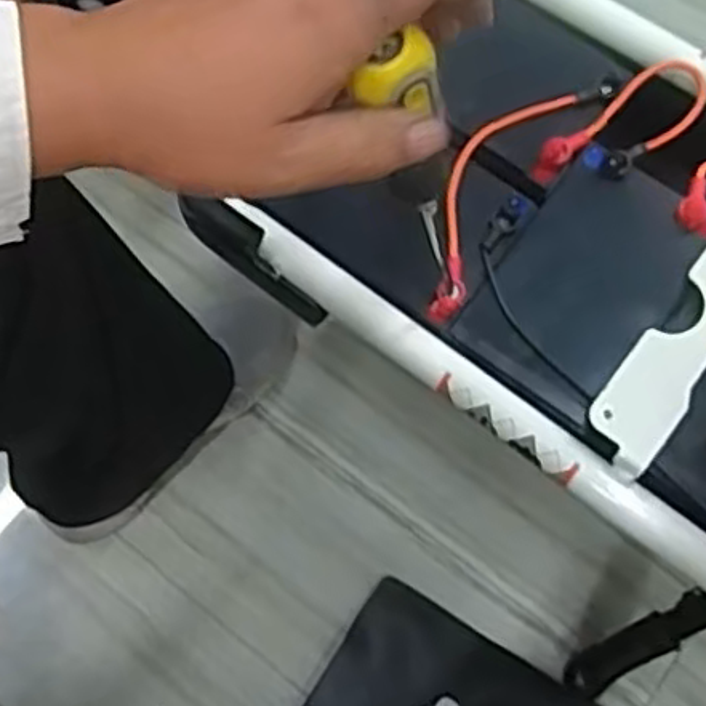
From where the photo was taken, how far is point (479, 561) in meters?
0.768

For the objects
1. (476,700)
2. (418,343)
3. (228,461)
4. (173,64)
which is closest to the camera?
(173,64)

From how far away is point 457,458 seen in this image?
2.643 feet

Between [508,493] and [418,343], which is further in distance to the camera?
[508,493]

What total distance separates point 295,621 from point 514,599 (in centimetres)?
16.8

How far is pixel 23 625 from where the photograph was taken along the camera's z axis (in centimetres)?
75.5

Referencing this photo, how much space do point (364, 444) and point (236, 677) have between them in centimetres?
20.3

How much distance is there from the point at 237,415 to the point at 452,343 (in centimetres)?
29.4

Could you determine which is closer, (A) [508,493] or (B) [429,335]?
(B) [429,335]

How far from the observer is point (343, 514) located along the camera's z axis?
2.553 ft

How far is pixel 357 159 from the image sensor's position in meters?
0.322

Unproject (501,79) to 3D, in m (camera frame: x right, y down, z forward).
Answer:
(0.093, -0.171, 0.606)

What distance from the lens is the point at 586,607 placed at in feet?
2.482

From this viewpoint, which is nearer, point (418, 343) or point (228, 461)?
point (418, 343)

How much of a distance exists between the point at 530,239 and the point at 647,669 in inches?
14.29

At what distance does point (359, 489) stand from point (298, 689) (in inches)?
6.14

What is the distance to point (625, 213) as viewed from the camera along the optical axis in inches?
22.59

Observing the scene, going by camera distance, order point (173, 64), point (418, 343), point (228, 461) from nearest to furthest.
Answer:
point (173, 64) → point (418, 343) → point (228, 461)

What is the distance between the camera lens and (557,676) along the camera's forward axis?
72.3cm

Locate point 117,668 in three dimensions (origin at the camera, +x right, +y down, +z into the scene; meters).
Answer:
(-0.175, 0.234, 0.742)

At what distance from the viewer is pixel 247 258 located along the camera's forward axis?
1.919 ft

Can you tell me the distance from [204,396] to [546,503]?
290 mm

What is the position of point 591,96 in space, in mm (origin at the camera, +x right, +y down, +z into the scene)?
(146, -156, 590)
